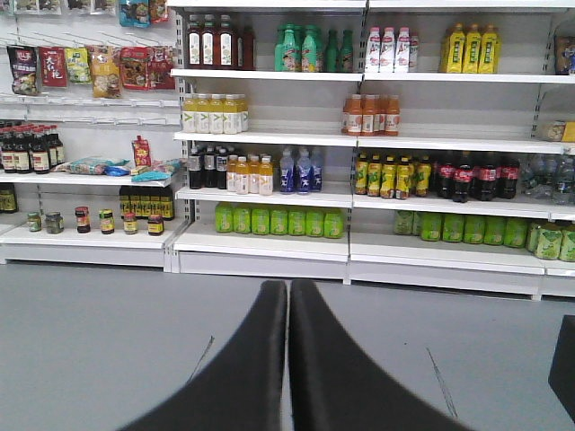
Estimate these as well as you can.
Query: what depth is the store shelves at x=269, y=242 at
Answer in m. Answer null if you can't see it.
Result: 2.25 m
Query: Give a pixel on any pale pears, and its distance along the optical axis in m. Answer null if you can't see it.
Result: null
